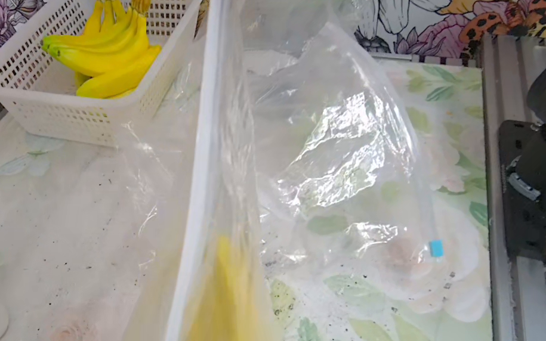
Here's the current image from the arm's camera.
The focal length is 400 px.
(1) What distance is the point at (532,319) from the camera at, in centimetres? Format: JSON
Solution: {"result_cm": 43.2}
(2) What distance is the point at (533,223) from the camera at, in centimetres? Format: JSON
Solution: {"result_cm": 49.8}
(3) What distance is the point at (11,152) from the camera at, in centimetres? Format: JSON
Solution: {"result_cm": 55.5}
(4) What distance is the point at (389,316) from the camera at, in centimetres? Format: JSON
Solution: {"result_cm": 41.8}
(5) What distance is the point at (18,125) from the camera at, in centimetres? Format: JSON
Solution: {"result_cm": 59.6}
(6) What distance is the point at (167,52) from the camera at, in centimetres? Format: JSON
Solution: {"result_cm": 54.7}
